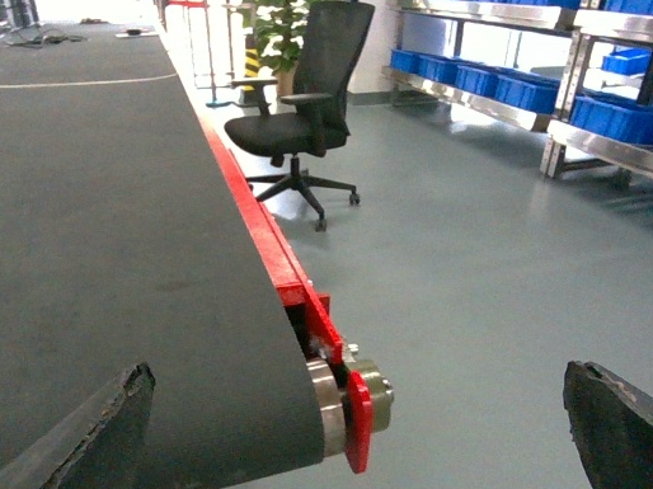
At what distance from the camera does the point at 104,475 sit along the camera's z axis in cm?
7.8

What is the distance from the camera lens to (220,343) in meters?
0.448

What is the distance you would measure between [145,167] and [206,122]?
0.239m

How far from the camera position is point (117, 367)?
16.31 inches

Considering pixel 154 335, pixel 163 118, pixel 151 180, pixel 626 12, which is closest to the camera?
pixel 154 335

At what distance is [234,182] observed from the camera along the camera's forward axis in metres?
0.806

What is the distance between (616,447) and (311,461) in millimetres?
361

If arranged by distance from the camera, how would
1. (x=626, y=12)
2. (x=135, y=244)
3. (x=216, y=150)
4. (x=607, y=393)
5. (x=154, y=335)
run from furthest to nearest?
1. (x=626, y=12)
2. (x=216, y=150)
3. (x=135, y=244)
4. (x=154, y=335)
5. (x=607, y=393)

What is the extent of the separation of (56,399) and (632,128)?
2789 mm

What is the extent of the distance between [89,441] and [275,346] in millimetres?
379

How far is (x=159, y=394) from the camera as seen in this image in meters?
0.392

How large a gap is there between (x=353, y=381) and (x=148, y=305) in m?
0.219

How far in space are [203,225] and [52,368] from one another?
0.290 m

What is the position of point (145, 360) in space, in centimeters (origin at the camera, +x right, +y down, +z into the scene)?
(-15.5, 9.9, 42.5)

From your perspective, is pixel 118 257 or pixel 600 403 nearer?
pixel 600 403

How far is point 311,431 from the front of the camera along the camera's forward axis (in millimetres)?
402

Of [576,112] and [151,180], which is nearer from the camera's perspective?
[151,180]

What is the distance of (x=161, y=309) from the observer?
490 millimetres

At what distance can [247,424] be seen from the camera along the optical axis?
1.260 feet

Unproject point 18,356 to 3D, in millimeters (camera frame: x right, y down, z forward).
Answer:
(-264, 96, 422)

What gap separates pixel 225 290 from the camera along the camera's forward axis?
52.2 centimetres

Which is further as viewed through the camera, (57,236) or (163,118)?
(163,118)

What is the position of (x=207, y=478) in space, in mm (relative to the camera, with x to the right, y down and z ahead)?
(-91, 179, 378)
